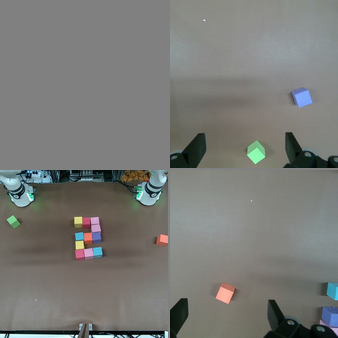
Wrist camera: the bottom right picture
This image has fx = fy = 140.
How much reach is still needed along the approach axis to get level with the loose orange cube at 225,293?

41.5 centimeters

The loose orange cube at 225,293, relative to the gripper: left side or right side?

Left

